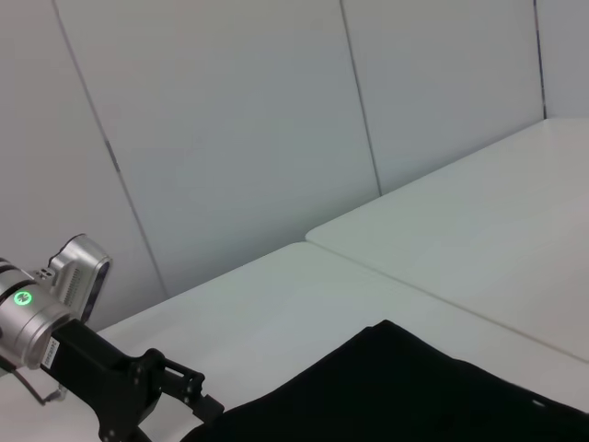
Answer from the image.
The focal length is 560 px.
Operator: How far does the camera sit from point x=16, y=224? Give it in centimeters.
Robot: ~75.0 cm
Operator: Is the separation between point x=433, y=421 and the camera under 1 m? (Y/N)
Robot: Y
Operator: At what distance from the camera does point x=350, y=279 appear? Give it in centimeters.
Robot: ~70.8 cm
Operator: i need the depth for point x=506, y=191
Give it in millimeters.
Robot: ~832 mm
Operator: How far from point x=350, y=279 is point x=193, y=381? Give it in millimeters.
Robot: ~303 mm
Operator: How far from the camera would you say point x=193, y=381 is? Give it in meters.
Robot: ~0.450 m
